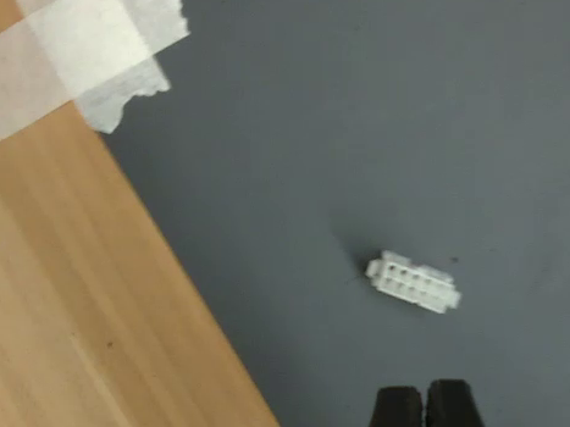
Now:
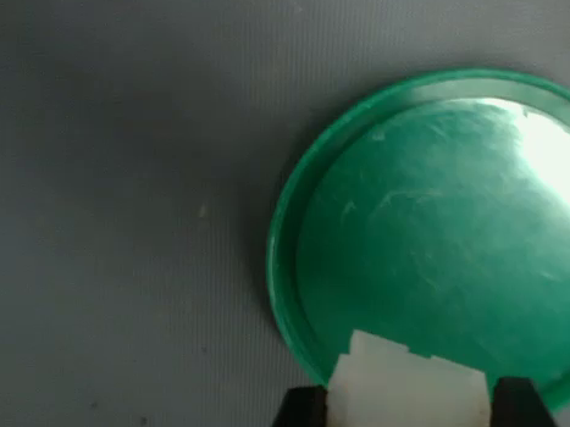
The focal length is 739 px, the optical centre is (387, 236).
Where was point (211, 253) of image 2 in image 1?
out of view
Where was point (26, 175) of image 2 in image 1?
out of view
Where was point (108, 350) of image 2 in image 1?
out of view
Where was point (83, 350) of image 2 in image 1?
out of view
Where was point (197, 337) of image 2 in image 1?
out of view
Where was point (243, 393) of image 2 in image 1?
out of view
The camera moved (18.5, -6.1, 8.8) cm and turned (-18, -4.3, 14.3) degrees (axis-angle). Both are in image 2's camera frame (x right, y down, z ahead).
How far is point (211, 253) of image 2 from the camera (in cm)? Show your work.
Same point in image 1: out of view, so can't triangulate
Depth by eye ≈ 16.9 cm
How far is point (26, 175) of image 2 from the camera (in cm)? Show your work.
Same point in image 1: out of view, so can't triangulate
Depth by eye ≈ 16.2 cm
